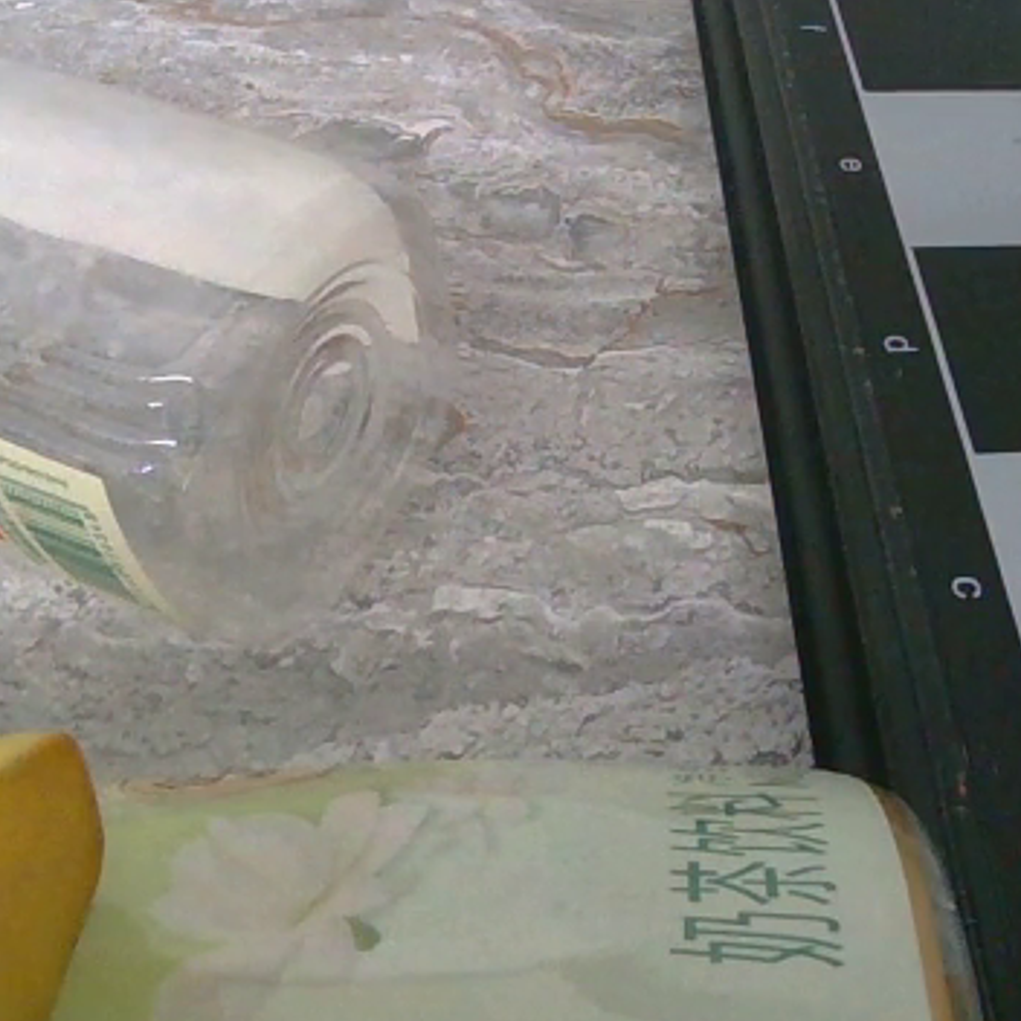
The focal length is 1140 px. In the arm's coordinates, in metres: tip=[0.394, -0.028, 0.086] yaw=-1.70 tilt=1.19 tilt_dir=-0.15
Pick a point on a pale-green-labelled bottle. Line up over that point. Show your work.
Pale-green-labelled bottle: at (529, 923)
Where the gripper would land: (654, 819)
Error right in the picture ≈ -0.010 m
Error up in the picture ≈ -0.009 m
Picture right, in the arm's axes = (cos(yaw), sin(yaw)) = (cos(-1.70), sin(-1.70)) = (-0.129, -0.992)
Picture up, in the arm's axes = (-sin(yaw), cos(yaw)) = (0.992, -0.129)
Move = error right · picture right + error up · picture up = -0.010 · (-0.129, -0.992) + (-0.009) · (0.992, -0.129) = (-0.008, 0.011) m
New position = tip + move = (0.394, -0.028) + (-0.008, 0.011) = (0.386, -0.017) m
Distance to move = √((-0.008)² + 0.011²) = 0.014 m
Lined up to begin with (within 0.02 m)? 0.014 < 0.02, so yes
